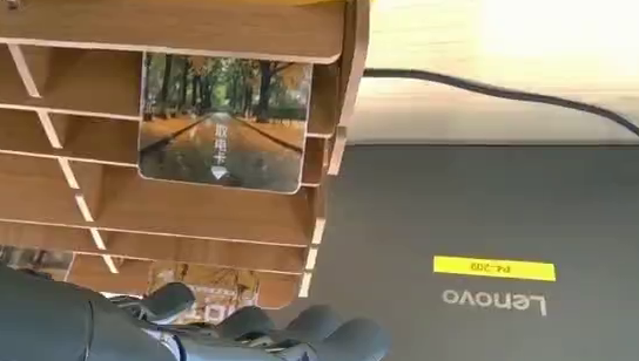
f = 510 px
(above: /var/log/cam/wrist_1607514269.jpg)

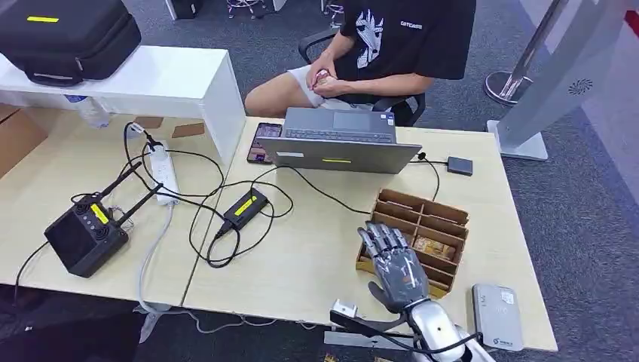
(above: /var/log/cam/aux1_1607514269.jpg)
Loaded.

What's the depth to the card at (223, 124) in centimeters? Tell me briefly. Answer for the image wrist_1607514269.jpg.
Looks like 15.8 cm.

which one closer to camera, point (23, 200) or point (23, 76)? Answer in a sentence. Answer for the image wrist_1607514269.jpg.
That would be point (23, 76).

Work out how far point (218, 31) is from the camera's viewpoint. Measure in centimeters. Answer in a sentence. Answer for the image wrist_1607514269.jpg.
That's 13.9 cm.

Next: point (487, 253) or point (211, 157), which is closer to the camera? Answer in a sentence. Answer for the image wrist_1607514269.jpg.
Point (211, 157) is in front.

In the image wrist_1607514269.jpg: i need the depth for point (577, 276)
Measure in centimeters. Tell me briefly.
32.2 cm or so.

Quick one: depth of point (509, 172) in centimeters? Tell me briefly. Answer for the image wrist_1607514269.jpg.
Depth: 36.1 cm.

